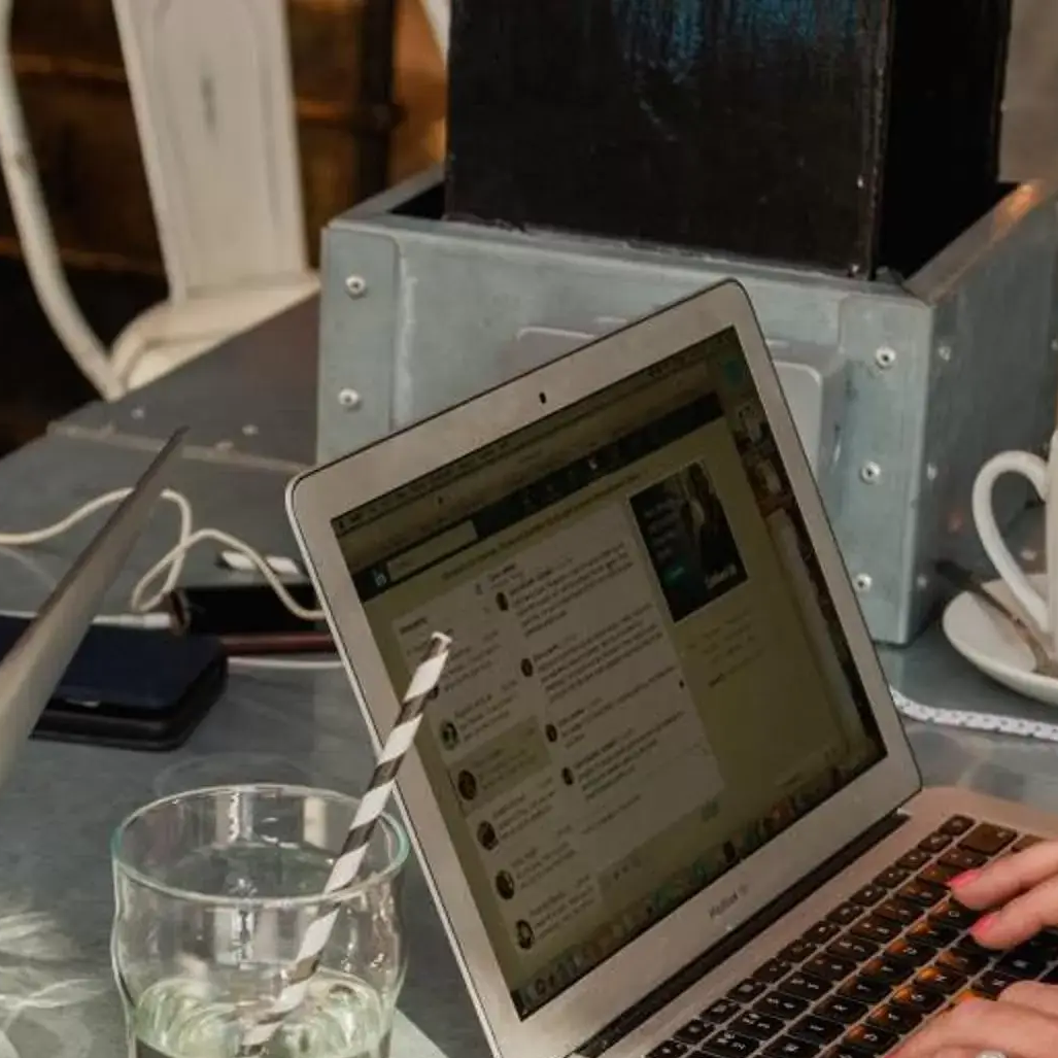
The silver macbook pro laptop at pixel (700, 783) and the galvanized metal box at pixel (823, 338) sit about 27 centimetres from each other.
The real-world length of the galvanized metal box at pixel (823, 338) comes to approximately 25 centimetres.
